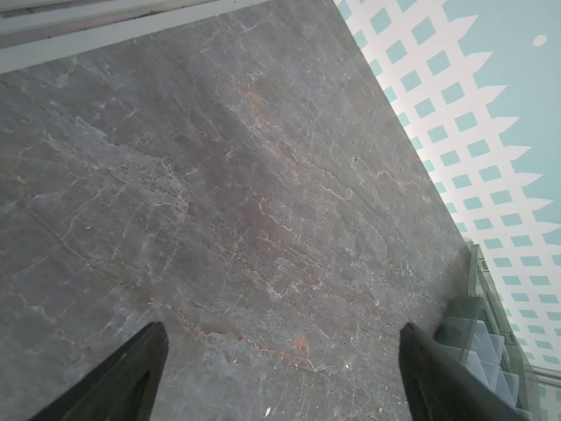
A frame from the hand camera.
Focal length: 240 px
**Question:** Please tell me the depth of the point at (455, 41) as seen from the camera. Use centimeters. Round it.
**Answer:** Approximately 40 cm.

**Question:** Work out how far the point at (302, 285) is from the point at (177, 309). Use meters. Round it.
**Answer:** Approximately 0.13 m.

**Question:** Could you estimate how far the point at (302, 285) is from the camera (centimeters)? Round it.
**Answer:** Approximately 26 cm.

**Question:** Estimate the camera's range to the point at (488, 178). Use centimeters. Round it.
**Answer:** Approximately 50 cm.

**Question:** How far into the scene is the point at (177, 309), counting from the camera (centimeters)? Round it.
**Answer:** Approximately 18 cm.

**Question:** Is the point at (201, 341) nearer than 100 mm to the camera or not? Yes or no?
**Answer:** No.

